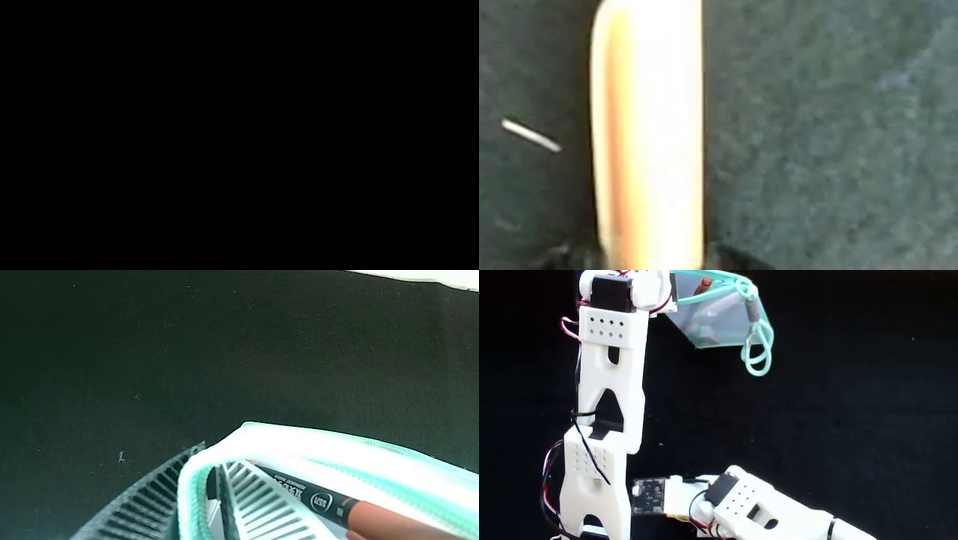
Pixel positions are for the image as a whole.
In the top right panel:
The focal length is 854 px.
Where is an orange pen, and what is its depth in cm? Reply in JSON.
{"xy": [650, 94], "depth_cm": 10.3}
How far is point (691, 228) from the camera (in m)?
0.112
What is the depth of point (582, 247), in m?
0.116
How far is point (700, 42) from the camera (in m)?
0.108
